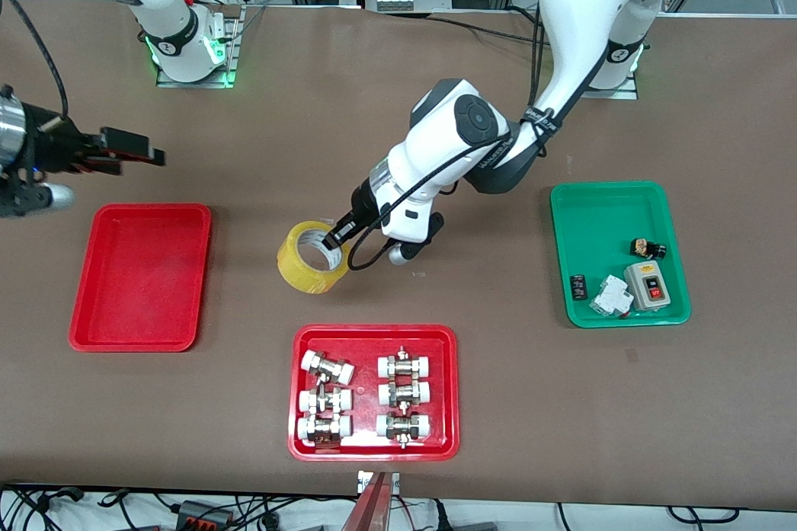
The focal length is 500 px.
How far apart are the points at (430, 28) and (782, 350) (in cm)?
110.8
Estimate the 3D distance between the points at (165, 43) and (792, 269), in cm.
151.6
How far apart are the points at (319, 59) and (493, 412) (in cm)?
95.5
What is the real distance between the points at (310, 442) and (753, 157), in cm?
121.6
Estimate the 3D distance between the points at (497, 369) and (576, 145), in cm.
57.6
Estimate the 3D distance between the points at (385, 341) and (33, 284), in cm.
78.8
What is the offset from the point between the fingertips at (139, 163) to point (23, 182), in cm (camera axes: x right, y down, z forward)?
-4.0, 5.4, -17.3
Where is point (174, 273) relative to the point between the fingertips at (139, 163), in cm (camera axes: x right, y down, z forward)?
-11.3, 17.3, 38.0
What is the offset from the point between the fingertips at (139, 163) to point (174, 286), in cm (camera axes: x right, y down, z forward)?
-10.9, 20.0, 37.2
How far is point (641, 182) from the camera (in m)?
1.145
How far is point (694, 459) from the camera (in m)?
0.980
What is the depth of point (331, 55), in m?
1.284
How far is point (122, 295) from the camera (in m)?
1.085
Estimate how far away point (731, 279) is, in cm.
109.9
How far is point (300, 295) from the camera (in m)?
1.089
